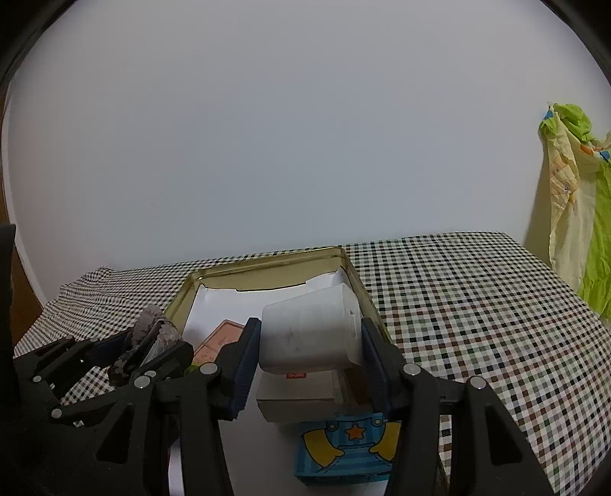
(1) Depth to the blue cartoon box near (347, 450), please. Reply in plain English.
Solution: Estimated at 8cm.
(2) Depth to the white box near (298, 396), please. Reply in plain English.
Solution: Estimated at 9cm.
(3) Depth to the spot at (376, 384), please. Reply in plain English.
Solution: Estimated at 8cm.
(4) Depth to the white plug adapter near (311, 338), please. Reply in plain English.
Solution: Estimated at 10cm.
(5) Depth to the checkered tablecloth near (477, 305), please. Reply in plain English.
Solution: Estimated at 18cm.
